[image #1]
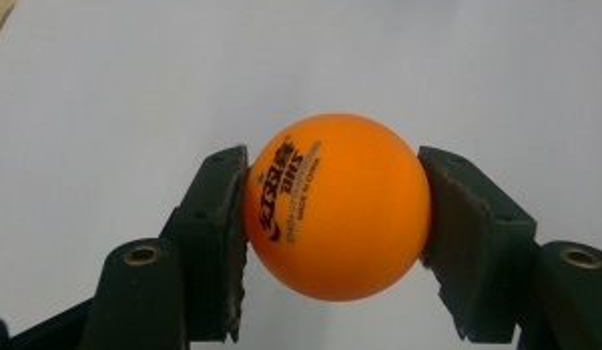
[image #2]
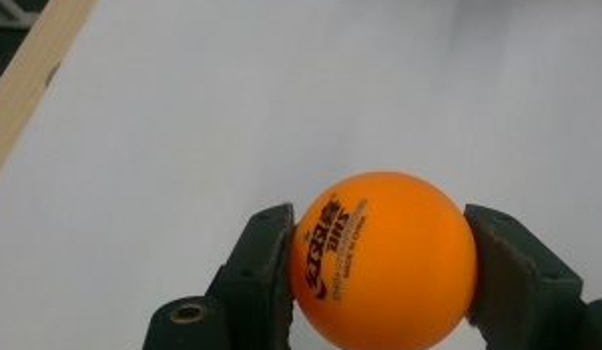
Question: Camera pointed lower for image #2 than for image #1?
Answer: no

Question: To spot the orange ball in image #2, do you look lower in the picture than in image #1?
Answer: yes

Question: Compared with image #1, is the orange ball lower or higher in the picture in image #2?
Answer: lower

